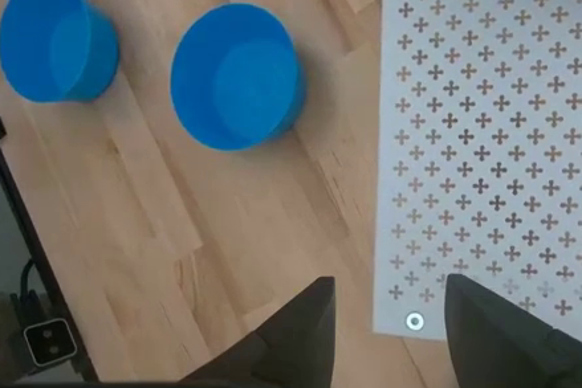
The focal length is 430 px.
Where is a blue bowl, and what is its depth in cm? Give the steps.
Position in the image: (237, 76)
Opposite edges: (212, 11), (257, 145)
Size in pixels = sqrt((257 - 212)^2 + (145 - 11)^2) = 141 px
Real size ≈ 11.6 cm
Distance = focal length * real size / size in pixels = 430 * 11.6 / 141 = 35.4 cm
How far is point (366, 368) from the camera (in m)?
0.373
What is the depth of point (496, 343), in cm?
7.5
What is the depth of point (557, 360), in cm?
6.2
